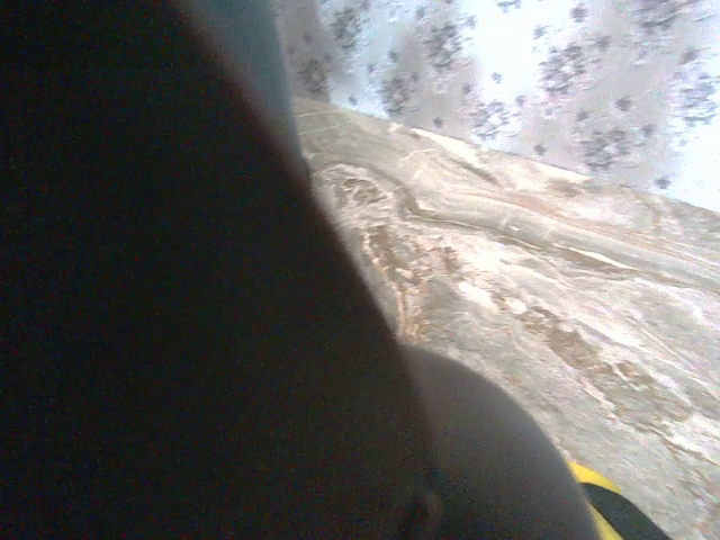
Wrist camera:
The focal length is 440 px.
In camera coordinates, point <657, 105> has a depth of 37 cm.
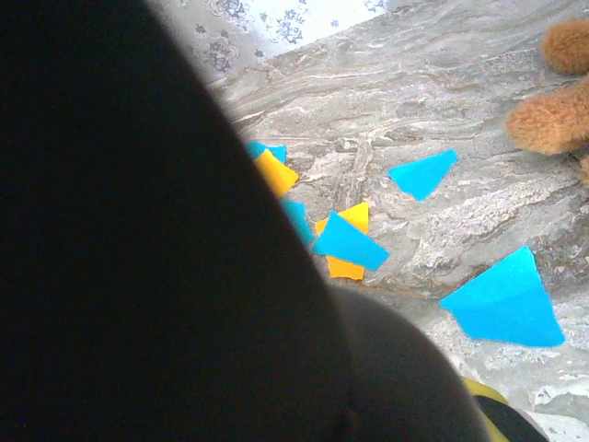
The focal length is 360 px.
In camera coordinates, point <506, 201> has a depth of 31 cm.
